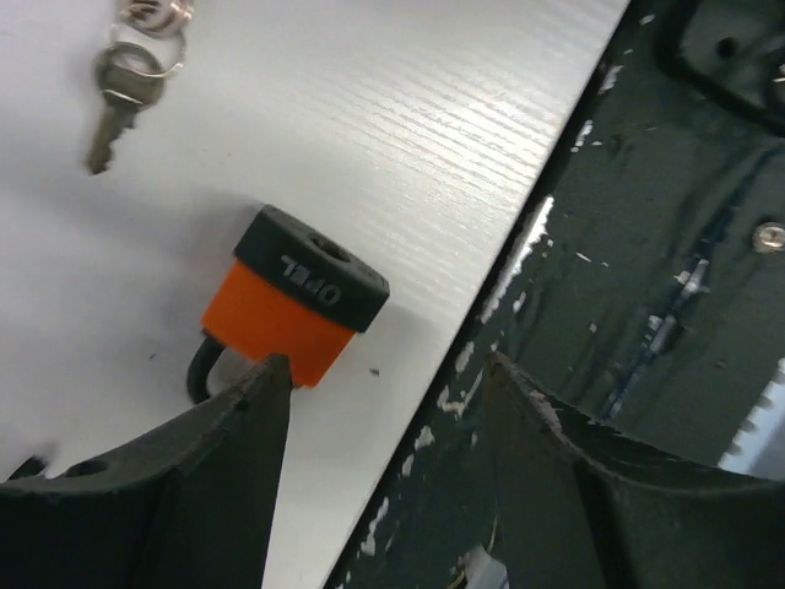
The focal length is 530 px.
If the orange padlock were knocked directly away from the silver key seen at column 129, row 68, would it slide toward the left or right edge of the picture?
Right
Suppose the planner flips the frame vertically. Which side, left or right, holds the silver key seen at column 129, row 68?
Left
